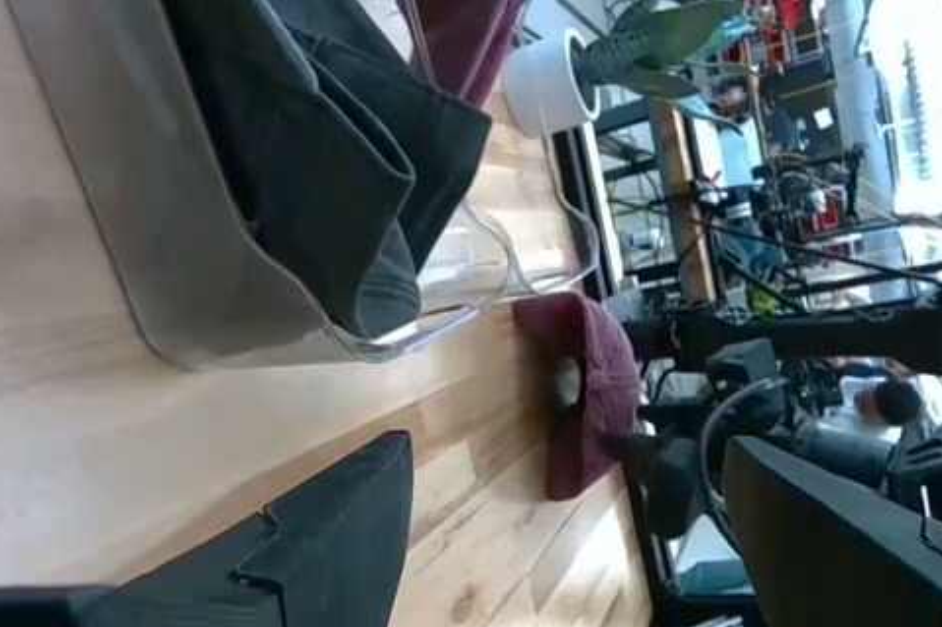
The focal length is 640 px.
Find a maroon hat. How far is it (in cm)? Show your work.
Position in the image: (565, 321)
Opposite edges: (566, 293), (600, 477)
Size in the image = √((600 − 566)² + (477 − 293)²) = 187 px
True size ≈ 16.9 cm
Distance from the camera = focal length × true size ÷ size in the image = 640 × 16.9 ÷ 187 = 57.8 cm
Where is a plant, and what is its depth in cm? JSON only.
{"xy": [655, 38], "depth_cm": 60.8}
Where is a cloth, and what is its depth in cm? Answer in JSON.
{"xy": [351, 146], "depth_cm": 20.8}
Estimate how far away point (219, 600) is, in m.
0.055
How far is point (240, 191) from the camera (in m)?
0.230
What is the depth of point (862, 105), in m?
4.512
